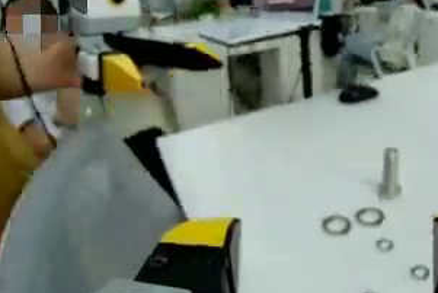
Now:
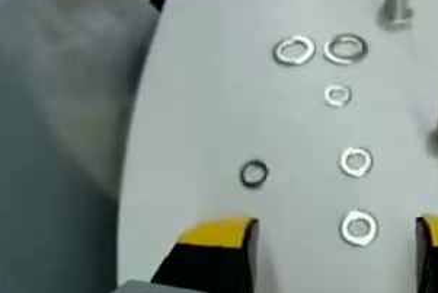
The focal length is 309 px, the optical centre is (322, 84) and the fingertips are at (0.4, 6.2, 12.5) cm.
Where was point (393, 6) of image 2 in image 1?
[388, 185]
